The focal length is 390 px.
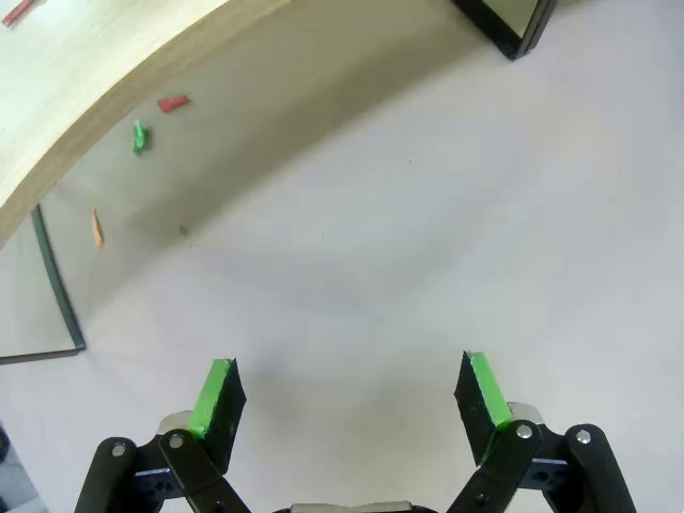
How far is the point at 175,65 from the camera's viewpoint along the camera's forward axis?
9.9cm

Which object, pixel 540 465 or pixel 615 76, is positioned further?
pixel 615 76

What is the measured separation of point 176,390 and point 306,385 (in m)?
0.096

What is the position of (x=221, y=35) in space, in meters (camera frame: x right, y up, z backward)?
(-0.036, 0.069, -0.100)

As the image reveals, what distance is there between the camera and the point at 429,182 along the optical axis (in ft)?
0.779

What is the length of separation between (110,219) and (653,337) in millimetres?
416

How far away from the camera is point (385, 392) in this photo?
231mm

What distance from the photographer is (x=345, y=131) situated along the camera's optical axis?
24.7 centimetres

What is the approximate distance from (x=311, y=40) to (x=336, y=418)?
0.267m

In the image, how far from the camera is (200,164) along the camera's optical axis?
25.8 cm

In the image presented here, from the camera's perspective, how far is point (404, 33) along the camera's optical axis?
248 millimetres

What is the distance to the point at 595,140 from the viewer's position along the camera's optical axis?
0.737ft

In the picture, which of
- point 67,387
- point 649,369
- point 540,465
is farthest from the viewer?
point 67,387

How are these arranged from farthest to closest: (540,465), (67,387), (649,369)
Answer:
(67,387) → (649,369) → (540,465)

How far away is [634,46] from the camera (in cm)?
22.4

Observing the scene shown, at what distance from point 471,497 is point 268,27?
31.6cm

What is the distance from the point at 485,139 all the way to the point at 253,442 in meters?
0.255

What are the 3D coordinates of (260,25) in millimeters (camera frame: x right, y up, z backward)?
(-65, 189, -264)

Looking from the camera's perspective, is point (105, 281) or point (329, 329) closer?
point (329, 329)

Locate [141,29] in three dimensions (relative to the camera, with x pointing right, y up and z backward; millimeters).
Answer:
(-61, 71, -91)

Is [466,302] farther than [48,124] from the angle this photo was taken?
Yes

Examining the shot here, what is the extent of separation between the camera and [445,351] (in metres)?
0.228

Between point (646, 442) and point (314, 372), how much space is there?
0.255 meters
